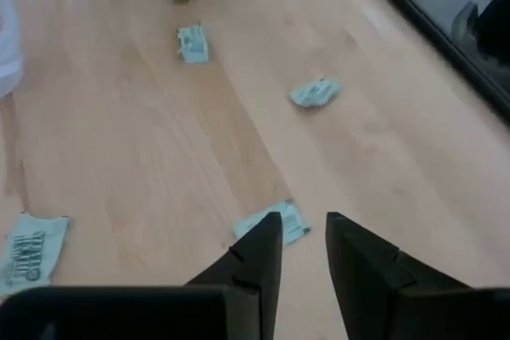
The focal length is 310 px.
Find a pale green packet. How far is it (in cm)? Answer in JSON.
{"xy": [35, 239], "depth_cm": 20.6}
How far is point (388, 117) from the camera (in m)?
0.342
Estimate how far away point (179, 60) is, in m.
0.318
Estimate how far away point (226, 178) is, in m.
0.263
